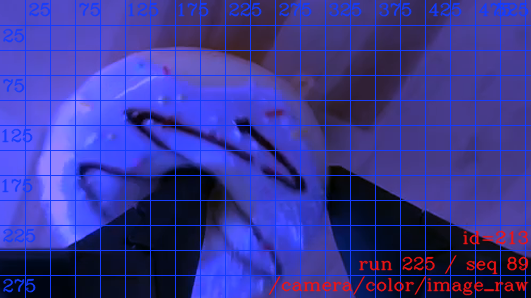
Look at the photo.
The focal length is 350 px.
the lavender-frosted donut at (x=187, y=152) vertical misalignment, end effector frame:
1.9 cm up
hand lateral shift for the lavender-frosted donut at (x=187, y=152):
2.4 cm left
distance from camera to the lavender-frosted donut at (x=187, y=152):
8.6 cm
